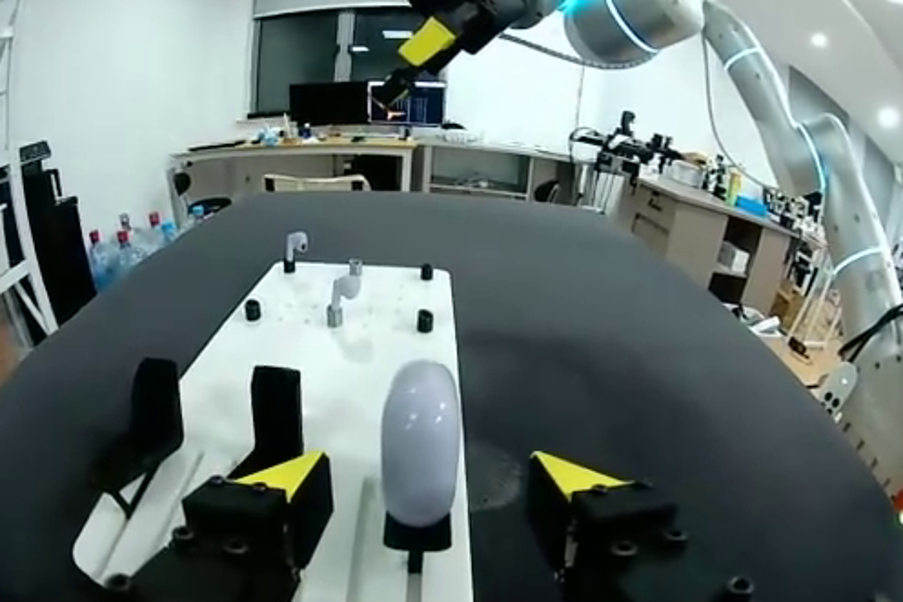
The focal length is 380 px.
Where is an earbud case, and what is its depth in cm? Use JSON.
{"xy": [421, 435], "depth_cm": 9.8}
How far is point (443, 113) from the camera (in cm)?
232.9
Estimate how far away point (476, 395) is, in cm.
20.8
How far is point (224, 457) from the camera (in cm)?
14.6
